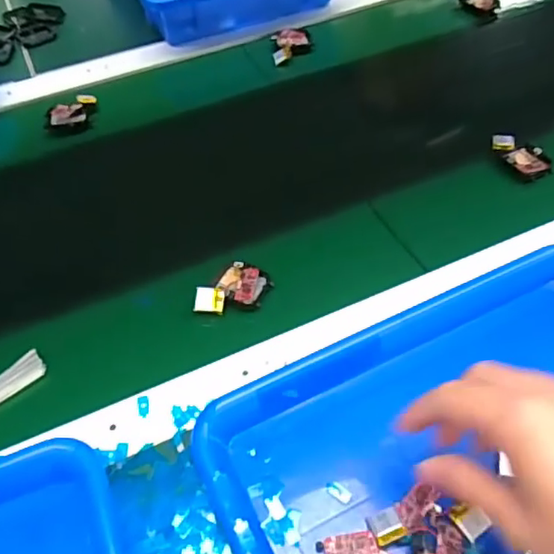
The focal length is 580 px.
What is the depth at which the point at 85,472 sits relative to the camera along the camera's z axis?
353mm

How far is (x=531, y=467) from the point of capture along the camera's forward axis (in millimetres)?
256

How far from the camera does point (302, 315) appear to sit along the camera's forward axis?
0.451 m

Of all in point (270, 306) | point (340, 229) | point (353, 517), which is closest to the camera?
point (353, 517)

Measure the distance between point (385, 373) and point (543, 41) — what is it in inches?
35.53

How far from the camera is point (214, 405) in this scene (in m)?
0.374

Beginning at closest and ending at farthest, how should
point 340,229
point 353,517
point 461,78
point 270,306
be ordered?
1. point 353,517
2. point 270,306
3. point 340,229
4. point 461,78

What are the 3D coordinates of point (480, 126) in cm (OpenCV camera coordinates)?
(40.2, -29.8, 114.8)

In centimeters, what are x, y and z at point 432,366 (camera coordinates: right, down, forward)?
(11.3, 6.5, 42.2)

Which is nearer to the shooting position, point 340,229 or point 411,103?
point 340,229

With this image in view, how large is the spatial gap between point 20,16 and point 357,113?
63.4 centimetres

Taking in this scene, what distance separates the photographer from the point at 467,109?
1.137 meters

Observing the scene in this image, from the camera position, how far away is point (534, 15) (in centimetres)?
103.0

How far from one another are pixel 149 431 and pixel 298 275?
16.7cm

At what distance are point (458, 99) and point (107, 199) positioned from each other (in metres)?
0.750

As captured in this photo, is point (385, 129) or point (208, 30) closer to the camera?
point (208, 30)

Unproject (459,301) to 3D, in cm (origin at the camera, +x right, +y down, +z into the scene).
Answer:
(13.3, 1.8, 42.3)

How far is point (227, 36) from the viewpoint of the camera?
70.1cm

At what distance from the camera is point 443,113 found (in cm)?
114.6

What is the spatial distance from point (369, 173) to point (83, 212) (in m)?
0.672

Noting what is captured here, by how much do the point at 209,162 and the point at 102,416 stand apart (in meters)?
0.427

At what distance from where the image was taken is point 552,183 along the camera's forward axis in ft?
1.729
